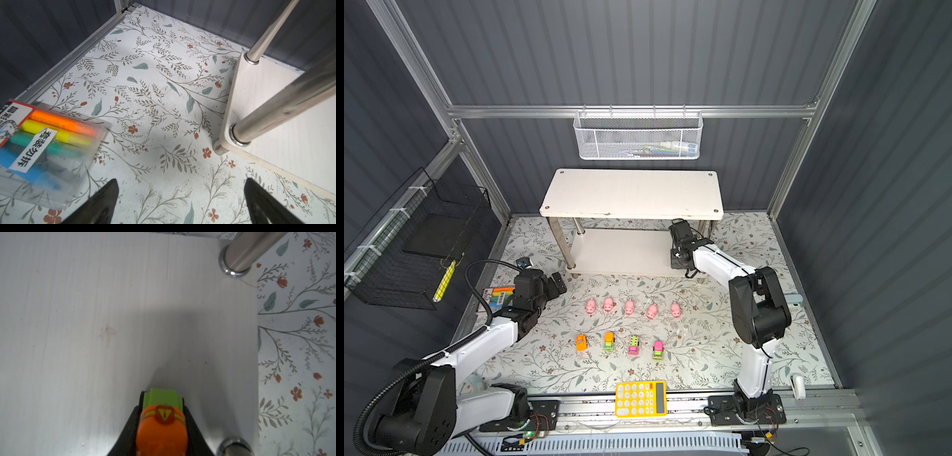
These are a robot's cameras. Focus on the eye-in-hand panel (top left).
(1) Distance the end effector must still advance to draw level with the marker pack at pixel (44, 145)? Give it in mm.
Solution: Ignoring sideways offset, the marker pack at pixel (44, 145) is ahead of the fingertips along the gripper's pointing direction by 66 mm.
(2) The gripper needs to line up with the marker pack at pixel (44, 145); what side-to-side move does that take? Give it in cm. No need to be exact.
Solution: The side-to-side move that centers the gripper on the marker pack at pixel (44, 145) is 17 cm to the left.
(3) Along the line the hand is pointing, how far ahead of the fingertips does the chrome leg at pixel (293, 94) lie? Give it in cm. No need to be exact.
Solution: The axial distance from the jaws to the chrome leg at pixel (293, 94) is 3 cm.
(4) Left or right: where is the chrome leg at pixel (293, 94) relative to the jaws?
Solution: With the gripper as reference, the chrome leg at pixel (293, 94) sits to the right.
